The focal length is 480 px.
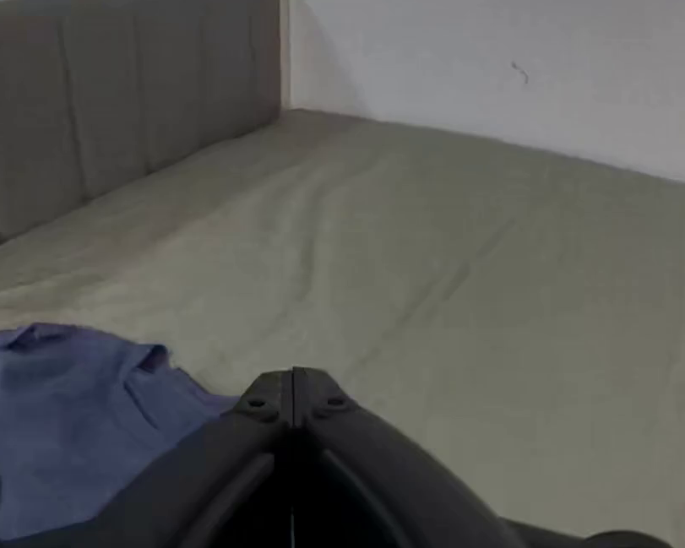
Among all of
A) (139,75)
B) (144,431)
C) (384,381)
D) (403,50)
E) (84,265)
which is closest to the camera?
(144,431)

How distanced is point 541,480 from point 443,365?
0.495 feet

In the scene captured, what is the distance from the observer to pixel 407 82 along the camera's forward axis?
3.460 ft

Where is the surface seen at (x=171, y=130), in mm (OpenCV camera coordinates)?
(-320, -264, 833)

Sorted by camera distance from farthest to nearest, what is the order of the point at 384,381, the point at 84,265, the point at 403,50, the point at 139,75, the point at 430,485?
1. the point at 403,50
2. the point at 139,75
3. the point at 84,265
4. the point at 384,381
5. the point at 430,485

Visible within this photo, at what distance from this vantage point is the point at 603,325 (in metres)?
0.51

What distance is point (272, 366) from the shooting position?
45.4 cm

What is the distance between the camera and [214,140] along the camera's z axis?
955 mm

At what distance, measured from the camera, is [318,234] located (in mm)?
657

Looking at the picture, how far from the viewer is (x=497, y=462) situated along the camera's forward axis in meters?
0.37

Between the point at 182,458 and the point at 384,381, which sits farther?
the point at 384,381

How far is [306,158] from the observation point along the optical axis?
892 mm

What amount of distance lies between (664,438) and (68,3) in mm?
908

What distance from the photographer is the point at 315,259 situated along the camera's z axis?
60.8 centimetres

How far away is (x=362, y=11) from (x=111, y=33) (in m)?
0.61

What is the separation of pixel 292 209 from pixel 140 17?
0.42 meters

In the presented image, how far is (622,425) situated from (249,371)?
13.91 inches

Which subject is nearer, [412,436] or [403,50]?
[412,436]

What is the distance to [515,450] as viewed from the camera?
38.2 cm

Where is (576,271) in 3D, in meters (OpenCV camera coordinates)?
(0.312, 0.007, 0.601)

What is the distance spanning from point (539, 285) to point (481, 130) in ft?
1.91

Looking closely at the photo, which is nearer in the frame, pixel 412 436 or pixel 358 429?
pixel 358 429

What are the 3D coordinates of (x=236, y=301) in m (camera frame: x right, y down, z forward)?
(-0.117, 0.032, 0.530)
